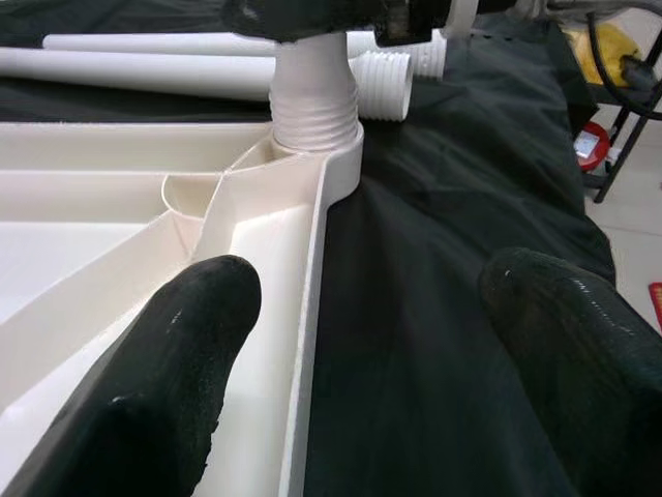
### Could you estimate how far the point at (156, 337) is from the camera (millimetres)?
63 millimetres.

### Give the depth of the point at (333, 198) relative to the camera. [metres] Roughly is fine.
0.24 metres.

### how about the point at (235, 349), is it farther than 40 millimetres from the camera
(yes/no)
Yes.

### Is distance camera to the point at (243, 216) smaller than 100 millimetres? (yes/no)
No.

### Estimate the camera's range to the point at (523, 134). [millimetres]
304 millimetres.

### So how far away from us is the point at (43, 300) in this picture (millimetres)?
155 millimetres.

